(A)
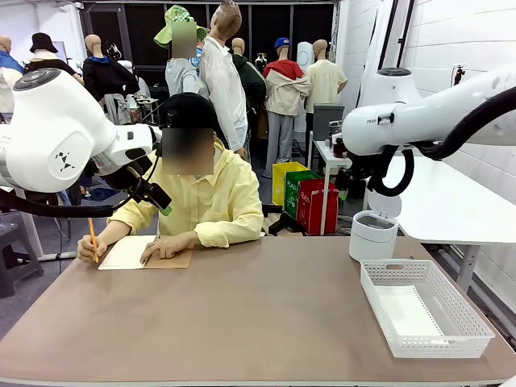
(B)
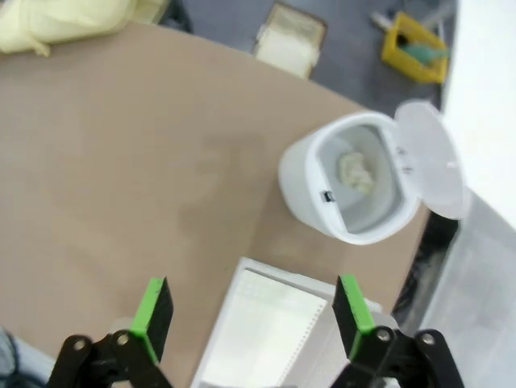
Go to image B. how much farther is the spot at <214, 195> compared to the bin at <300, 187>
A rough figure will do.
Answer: Approx. 0.09 meters
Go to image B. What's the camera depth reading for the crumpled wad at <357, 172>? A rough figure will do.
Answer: Approx. 0.40 meters
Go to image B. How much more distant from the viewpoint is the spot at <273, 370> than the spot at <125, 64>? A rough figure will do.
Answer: Approx. 0.06 meters
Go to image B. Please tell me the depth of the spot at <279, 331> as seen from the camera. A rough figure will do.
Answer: Approx. 0.43 meters
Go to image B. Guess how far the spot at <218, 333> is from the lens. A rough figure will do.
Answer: Approx. 0.41 meters
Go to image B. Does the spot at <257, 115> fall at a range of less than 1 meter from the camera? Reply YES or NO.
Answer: YES
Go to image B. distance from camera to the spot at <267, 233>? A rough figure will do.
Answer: Approx. 0.42 meters
